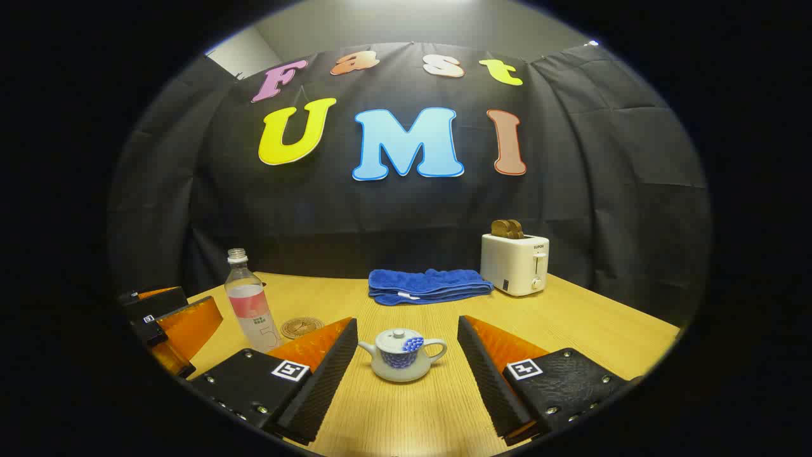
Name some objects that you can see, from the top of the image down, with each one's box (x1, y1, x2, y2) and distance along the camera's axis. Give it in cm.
1. colorful letter cutout: [259, 98, 337, 165], 58.0 cm
2. colorful letter cutout: [352, 107, 464, 181], 64.3 cm
3. colorful letter cutout: [487, 110, 527, 175], 67.1 cm
4. white toaster: [480, 234, 549, 296], 44.5 cm
5. clear plastic bottle: [225, 248, 282, 353], 19.2 cm
6. blue towel: [369, 268, 494, 306], 51.9 cm
7. brown round coaster: [281, 317, 324, 339], 31.6 cm
8. white and blue teapot: [358, 328, 447, 382], 19.6 cm

